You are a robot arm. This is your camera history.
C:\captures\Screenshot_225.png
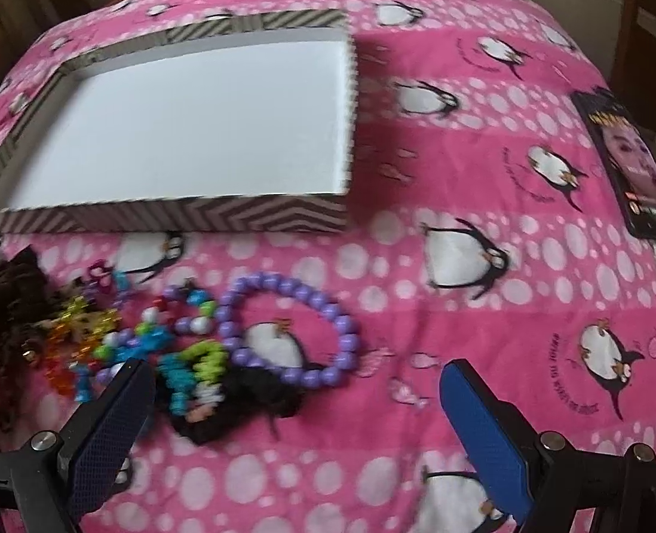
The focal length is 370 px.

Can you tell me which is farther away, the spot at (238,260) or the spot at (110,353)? the spot at (238,260)
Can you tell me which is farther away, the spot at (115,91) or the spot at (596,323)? the spot at (115,91)
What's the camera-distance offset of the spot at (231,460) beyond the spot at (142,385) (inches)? 2.2 inches
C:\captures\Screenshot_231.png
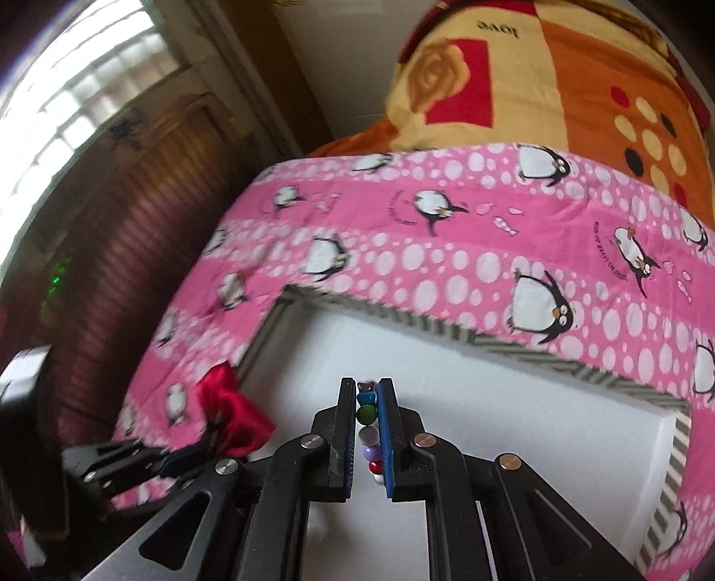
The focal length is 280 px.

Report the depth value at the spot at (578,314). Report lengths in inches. 6.0 inches
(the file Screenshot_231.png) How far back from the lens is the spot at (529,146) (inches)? 7.4 inches
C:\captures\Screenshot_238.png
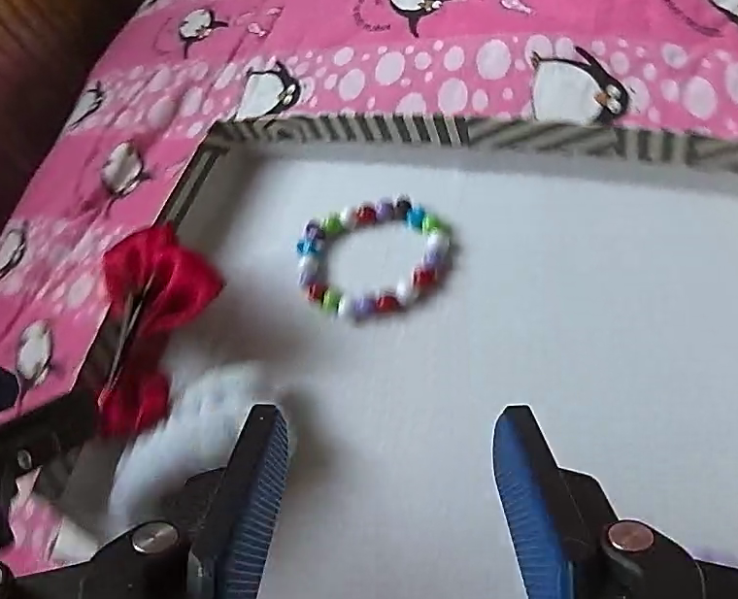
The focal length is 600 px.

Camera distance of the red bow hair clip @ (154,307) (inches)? 10.0 inches
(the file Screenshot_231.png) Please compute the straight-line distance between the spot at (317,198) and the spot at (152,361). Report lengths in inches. 11.4 inches
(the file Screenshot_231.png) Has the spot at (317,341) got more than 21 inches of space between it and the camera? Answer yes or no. no
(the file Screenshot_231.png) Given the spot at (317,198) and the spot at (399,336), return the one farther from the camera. the spot at (317,198)
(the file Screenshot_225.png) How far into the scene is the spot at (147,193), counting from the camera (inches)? 9.1 inches
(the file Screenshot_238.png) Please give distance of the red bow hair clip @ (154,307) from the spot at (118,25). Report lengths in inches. 20.9 inches
